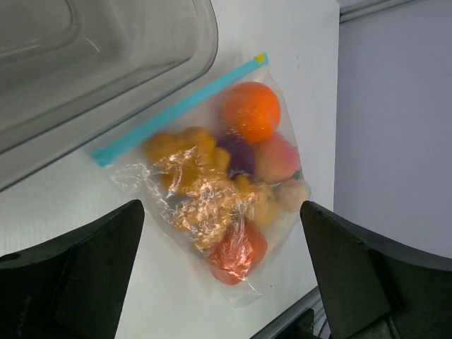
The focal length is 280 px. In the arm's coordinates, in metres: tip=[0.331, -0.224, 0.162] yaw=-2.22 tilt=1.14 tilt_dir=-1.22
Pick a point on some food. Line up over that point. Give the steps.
Food: pixel (250, 107)
Spot straight below the gripper: (94, 191)
Gap right in the picture ≈ 0.149 m
Gap up in the picture ≈ 0.096 m
Picture right, in the arm's axes = (cos(yaw), sin(yaw)) = (cos(-2.22), sin(-2.22)) = (-0.605, -0.797)
Picture up, in the arm's axes = (-sin(yaw), cos(yaw)) = (0.797, -0.605)
Move = gap right · picture right + gap up · picture up = 0.149 · (-0.605, -0.797) + 0.096 · (0.797, -0.605) = (-0.014, -0.177) m
Goal = tip + move = (0.331, -0.224) + (-0.014, -0.177) = (0.317, -0.401) m
Length of the move = √((-0.014)² + (-0.177)²) = 0.178 m
Lined up before moving (within 0.02 m)? 0.178 ≥ 0.02, so no
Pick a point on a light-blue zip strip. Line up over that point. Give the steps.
Light-blue zip strip: pixel (107, 155)
Spot straight below the gripper: (94, 191)
Gap right in the picture ≈ 0.010 m
Gap up in the picture ≈ 0.034 m
Picture right, in the arm's axes = (cos(yaw), sin(yaw)) = (cos(-2.22), sin(-2.22)) = (-0.605, -0.797)
Picture up, in the arm's axes = (-sin(yaw), cos(yaw)) = (0.797, -0.605)
Move = gap right · picture right + gap up · picture up = 0.010 · (-0.605, -0.797) + 0.034 · (0.797, -0.605) = (0.021, -0.029) m
Goal = tip + move = (0.331, -0.224) + (0.021, -0.029) = (0.352, -0.253) m
Length of the move = √(0.021² + (-0.029)²) = 0.036 m
Lined up before moving (within 0.02 m)? 0.036 ≥ 0.02, so no
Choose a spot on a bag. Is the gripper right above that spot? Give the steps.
Bag: pixel (212, 167)
Spot straight below the gripper: (94, 191)
Gap right in the picture ≈ 0.102 m
Gap up in the picture ≈ 0.024 m
Picture right, in the arm's axes = (cos(yaw), sin(yaw)) = (cos(-2.22), sin(-2.22)) = (-0.605, -0.797)
Picture up, in the arm's axes = (-sin(yaw), cos(yaw)) = (0.797, -0.605)
Move = gap right · picture right + gap up · picture up = 0.102 · (-0.605, -0.797) + 0.024 · (0.797, -0.605) = (-0.043, -0.096) m
Goal = tip + move = (0.331, -0.224) + (-0.043, -0.096) = (0.288, -0.320) m
Length of the move = √((-0.043)² + (-0.096)²) = 0.105 m
Lined up (within 0.02 m)? 0.105 ≥ 0.02, so no
